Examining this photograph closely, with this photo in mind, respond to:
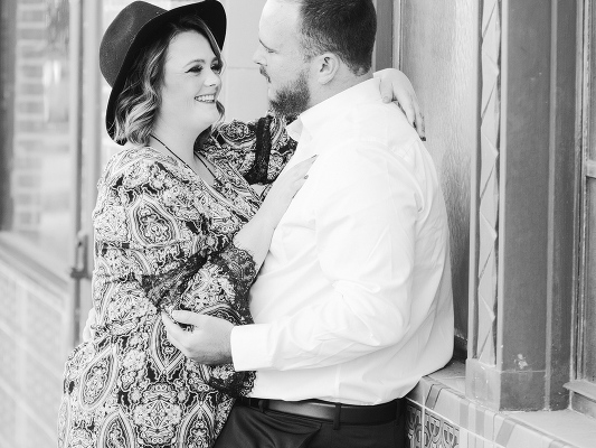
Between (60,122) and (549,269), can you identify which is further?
(60,122)

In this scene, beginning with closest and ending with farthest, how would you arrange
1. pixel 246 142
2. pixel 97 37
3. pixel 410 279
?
pixel 410 279
pixel 246 142
pixel 97 37

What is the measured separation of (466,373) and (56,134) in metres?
3.98

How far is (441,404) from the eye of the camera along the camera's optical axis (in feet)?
10.8

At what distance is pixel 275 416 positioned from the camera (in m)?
3.25

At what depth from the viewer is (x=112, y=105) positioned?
3404mm

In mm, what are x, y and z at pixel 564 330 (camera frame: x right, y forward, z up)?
(559, 3149, -225)

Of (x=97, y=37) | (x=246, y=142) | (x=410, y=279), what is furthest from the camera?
(x=97, y=37)

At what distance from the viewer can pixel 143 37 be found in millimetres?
3340

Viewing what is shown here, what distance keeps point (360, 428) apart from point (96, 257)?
71 centimetres

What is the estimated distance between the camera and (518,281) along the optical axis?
312cm

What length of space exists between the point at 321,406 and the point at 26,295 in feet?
12.4

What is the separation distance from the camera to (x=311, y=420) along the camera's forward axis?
321cm

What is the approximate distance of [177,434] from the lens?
334 centimetres

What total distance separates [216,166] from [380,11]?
690 millimetres

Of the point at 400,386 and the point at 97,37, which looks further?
the point at 97,37

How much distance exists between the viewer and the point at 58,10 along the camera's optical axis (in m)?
6.93

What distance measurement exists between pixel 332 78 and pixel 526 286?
2.06 ft

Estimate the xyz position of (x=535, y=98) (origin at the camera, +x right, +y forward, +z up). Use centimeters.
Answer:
(49, 309, 26)

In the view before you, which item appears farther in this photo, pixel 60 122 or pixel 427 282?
pixel 60 122

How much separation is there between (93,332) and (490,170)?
989 mm

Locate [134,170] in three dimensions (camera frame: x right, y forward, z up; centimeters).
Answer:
(-36, 326, 12)

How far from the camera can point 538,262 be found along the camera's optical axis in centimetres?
313
